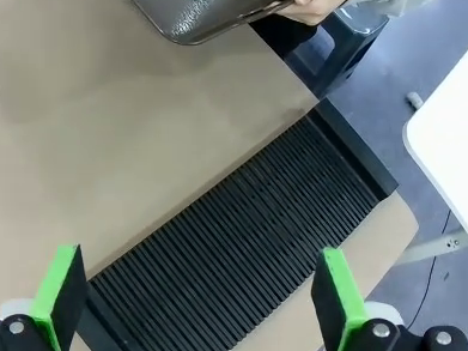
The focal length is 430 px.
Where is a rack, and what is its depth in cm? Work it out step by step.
Position in the image: (251, 246)
Opposite edges: (192, 204), (277, 307)
Size in pixels = √((277 − 192)² + (307 − 204)²) = 134 px
Physical size ≈ 17.8 cm
Distance = focal length × physical size / size in pixels = 430 × 17.8 / 134 = 57.1 cm
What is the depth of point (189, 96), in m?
0.641
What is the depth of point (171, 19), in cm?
46.3
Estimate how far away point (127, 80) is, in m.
0.630
